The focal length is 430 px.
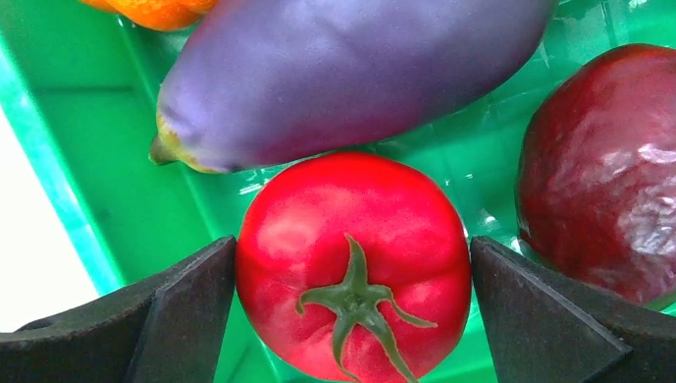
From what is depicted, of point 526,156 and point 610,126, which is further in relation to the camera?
point 526,156

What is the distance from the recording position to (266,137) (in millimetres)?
130

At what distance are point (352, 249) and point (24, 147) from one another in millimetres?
102

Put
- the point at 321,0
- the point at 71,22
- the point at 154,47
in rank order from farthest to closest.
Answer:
the point at 154,47
the point at 71,22
the point at 321,0

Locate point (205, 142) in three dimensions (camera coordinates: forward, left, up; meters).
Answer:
(0.135, 0.041, 0.015)

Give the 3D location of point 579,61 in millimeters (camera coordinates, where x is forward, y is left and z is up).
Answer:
(162, -96, 52)

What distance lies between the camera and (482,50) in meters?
0.110

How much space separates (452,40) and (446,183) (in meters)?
0.083

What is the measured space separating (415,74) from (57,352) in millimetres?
96

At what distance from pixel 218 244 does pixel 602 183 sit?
11.7cm

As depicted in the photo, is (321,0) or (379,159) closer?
(321,0)

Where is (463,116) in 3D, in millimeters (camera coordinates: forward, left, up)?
(173, -52, 31)

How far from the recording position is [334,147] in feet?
0.445

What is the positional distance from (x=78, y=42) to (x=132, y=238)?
0.230 feet

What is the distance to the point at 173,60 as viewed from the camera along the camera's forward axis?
0.180 m

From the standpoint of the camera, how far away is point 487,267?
0.129 metres

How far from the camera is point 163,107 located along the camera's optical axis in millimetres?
138

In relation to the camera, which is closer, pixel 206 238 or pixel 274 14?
pixel 274 14

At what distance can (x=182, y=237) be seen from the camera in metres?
0.174

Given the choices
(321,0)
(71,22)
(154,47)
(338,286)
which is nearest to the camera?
(321,0)

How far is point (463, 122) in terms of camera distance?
174mm

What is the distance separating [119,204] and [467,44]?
0.121 metres

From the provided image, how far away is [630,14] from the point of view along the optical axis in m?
0.156
